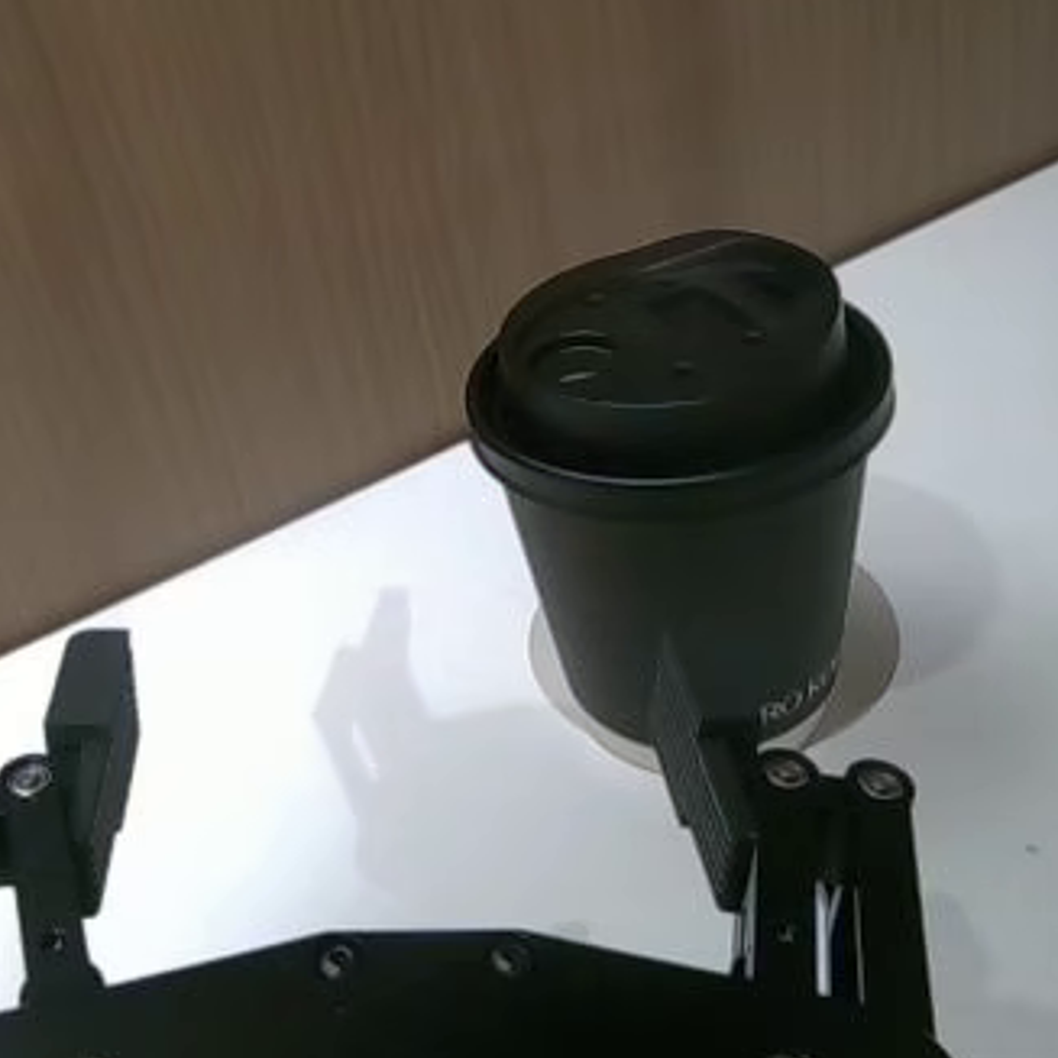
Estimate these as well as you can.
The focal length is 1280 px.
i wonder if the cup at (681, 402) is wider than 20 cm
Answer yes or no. no
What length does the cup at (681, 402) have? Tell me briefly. At its longest, the cup at (681, 402) measures roughly 11.2 cm.
